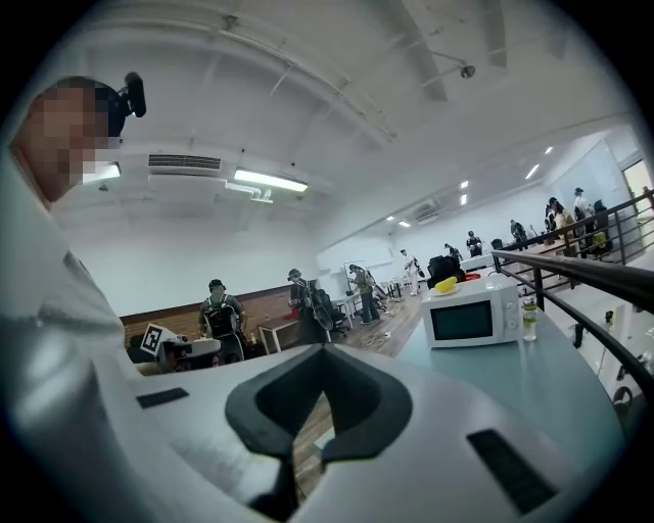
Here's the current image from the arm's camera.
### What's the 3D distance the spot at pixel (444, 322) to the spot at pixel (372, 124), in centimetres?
Roughly 271.7 centimetres.

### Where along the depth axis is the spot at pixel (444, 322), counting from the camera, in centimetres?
About 56.4 centimetres.

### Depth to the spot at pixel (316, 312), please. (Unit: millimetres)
Its depth is about 2500 millimetres.

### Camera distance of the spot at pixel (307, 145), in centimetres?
About 204.8 centimetres.

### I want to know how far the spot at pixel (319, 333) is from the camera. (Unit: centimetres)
Estimated at 249.9 centimetres.

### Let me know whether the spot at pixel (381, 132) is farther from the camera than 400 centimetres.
No.

